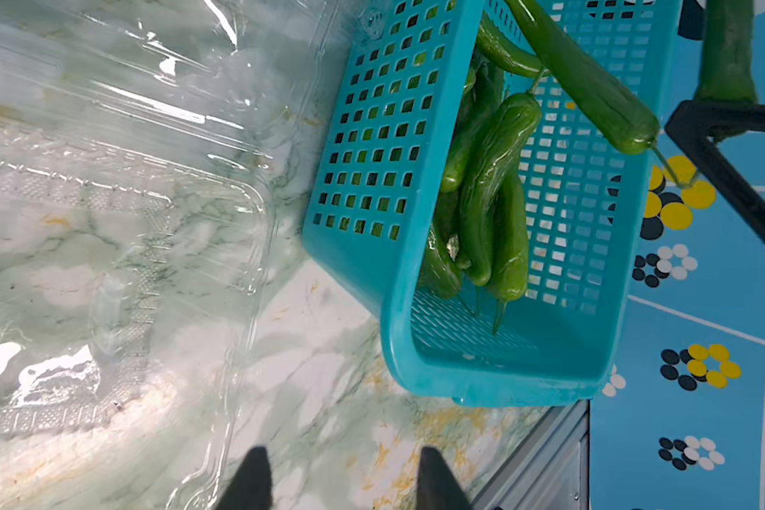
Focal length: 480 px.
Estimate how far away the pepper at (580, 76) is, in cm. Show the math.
Real size ~ 10.6 cm
Opposite edges: (505, 1), (651, 146)
Size in the image = sqrt((651 - 505)**2 + (146 - 1)**2) = 206 px
Depth = focal length * real size / size in the image = 480 * 10.6 / 206 = 24.7 cm
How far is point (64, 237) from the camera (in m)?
0.185
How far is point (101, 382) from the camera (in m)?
0.201
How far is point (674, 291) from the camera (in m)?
0.502
